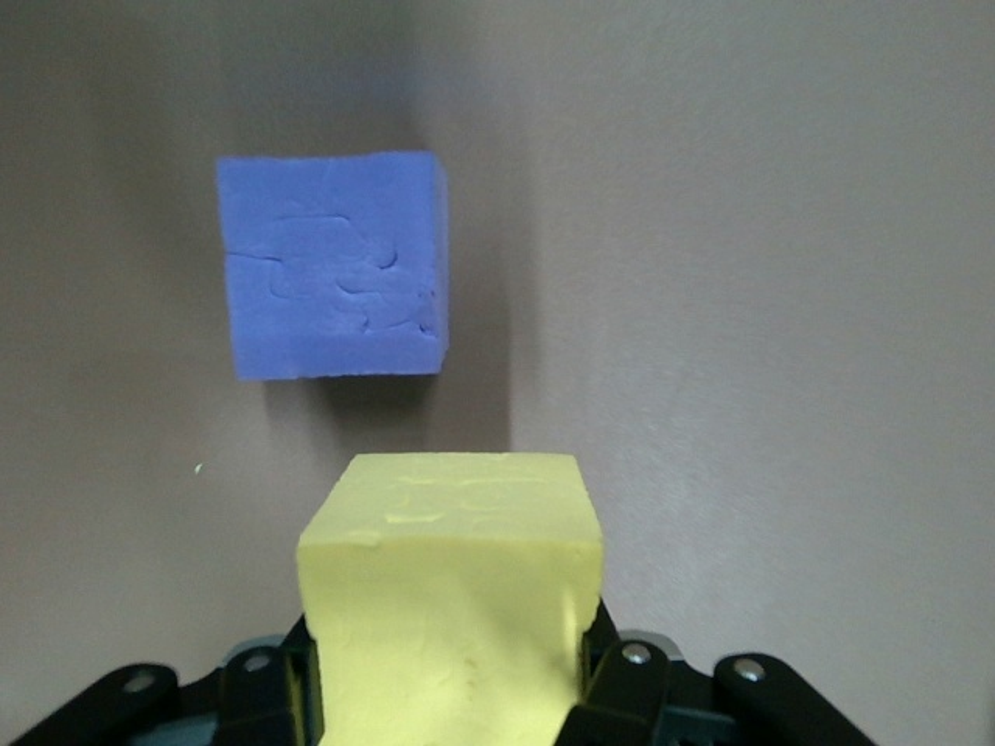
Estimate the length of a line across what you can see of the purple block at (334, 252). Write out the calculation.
True size ≈ 5.9 cm
Edge pixels: (331, 159), (338, 375)
Size in pixels = √((338 - 331)² + (375 - 159)²) = 216 px
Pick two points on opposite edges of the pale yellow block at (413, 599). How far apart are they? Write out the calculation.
True size ≈ 5.8 cm
Edge pixels: (303, 599), (597, 599)
Size in pixels = 597 - 303 = 294 px
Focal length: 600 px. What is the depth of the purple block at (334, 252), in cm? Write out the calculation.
Depth = focal length · true size / size in pixels = 600 · 5.9 / 216 = 16.4 cm
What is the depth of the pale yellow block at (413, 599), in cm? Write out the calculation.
Depth = focal length · true size / size in pixels = 600 · 5.8 / 294 = 11.8 cm
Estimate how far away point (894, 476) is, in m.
0.236
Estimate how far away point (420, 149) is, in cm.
21.5
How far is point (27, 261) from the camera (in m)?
0.224
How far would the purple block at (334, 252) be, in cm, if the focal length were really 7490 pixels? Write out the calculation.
Depth = focal length · true size / size in pixels = 7490 · 5.9 / 216 = 204.6 cm
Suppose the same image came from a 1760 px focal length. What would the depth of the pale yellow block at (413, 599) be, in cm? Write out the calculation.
Depth = focal length · true size / size in pixels = 1760 · 5.8 / 294 = 34.7 cm
